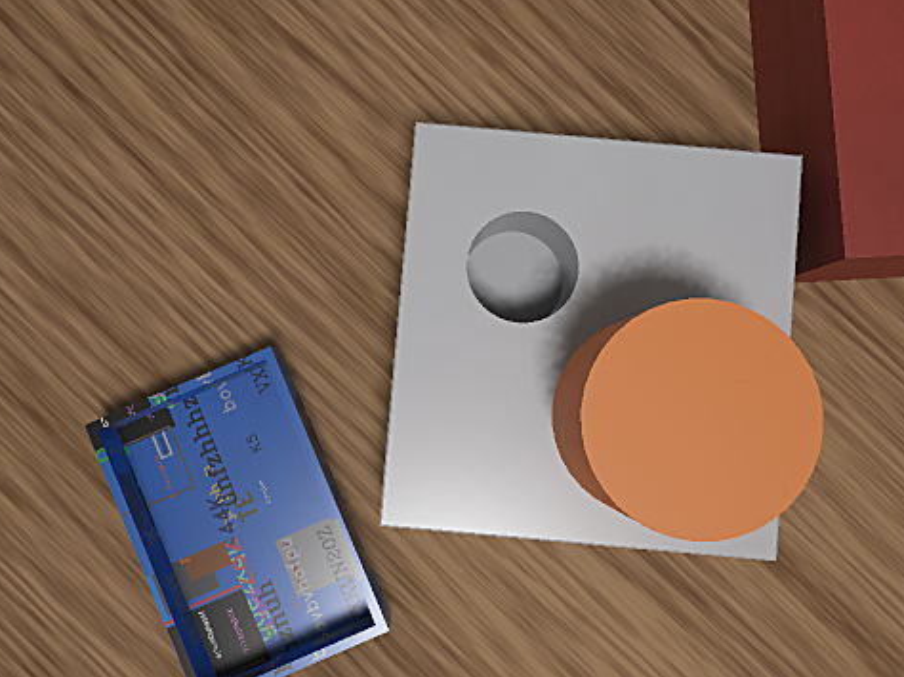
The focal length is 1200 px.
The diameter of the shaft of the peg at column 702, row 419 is 5 centimeters.
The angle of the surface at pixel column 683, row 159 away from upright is 90 degrees.
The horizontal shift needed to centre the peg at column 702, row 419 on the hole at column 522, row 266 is 5 centimeters.
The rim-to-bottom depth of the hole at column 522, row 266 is 3 centimeters.
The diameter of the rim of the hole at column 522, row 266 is 3 centimeters.
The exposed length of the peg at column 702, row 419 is 5 centimeters.
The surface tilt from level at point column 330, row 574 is 0 degrees.
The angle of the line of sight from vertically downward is 3 degrees.
